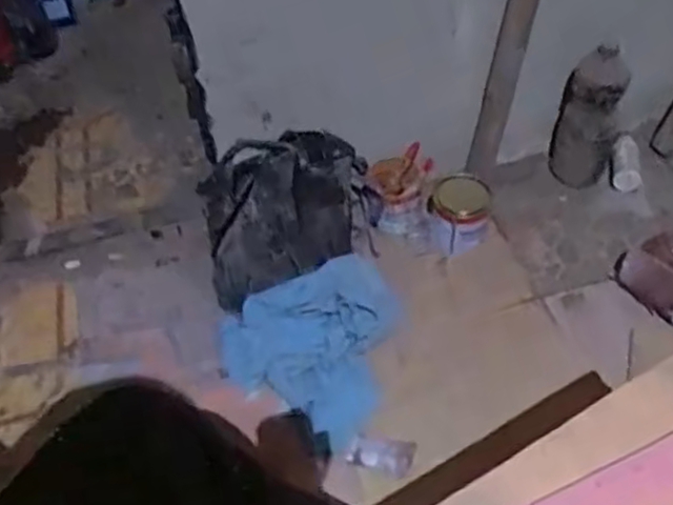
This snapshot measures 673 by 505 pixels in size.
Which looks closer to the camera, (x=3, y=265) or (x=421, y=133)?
(x=3, y=265)

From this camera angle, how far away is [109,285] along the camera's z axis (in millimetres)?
1392

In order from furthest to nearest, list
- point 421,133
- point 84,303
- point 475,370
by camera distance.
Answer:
point 421,133 → point 84,303 → point 475,370

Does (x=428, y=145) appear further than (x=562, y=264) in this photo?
Yes

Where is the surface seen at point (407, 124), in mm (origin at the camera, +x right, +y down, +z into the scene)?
(149, -267, 1537)

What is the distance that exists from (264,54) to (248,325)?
1.619 ft

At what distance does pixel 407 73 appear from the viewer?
1.449 m

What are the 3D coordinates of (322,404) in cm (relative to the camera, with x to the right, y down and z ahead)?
(-2.1, 23.7, 118.7)

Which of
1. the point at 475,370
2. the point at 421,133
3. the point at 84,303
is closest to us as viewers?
the point at 475,370

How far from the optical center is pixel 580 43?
1375 millimetres

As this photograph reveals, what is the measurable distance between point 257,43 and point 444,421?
72.9 centimetres

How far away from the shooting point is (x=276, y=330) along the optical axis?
4.045 feet

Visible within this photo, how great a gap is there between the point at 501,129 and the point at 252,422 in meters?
0.759

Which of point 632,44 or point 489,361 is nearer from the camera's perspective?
point 489,361

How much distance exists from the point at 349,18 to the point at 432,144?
344 mm

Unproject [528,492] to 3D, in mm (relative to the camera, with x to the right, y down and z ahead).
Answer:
(175, 217, 686)

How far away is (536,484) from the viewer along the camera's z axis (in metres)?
0.689

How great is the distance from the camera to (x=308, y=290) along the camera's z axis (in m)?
1.236

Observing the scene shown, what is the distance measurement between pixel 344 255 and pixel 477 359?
0.279 m

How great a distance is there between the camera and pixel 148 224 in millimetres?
1426

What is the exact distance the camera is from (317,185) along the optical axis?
118.0 centimetres

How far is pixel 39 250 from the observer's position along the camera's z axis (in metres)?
1.406

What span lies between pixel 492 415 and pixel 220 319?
0.499 metres
